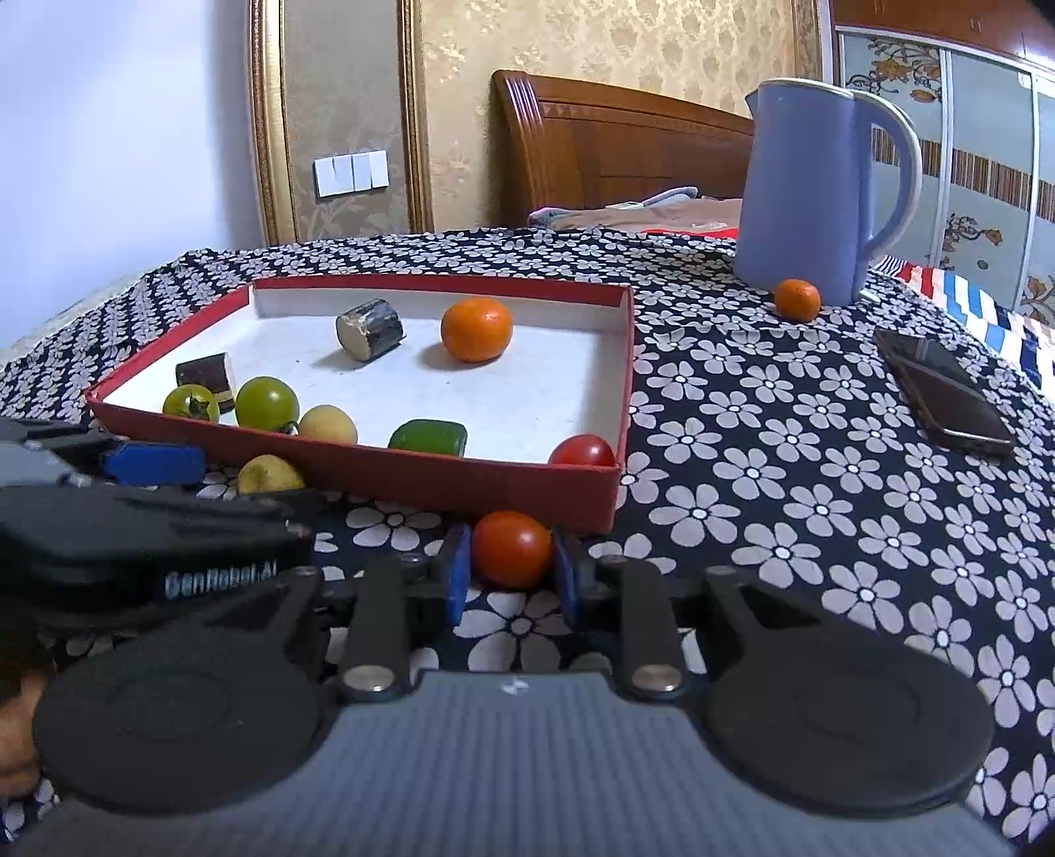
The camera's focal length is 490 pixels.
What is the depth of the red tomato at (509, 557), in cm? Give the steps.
Actual size ~ 2.3 cm
Endpoints: (508, 588), (513, 511)
Size in the image = sqrt((513 - 508)**2 + (588 - 511)**2) = 77 px
Depth = focal length * actual size / size in the image = 490 * 2.3 / 77 = 14.6 cm
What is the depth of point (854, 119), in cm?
32.6
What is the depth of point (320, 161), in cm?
93.8
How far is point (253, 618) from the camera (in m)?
0.072
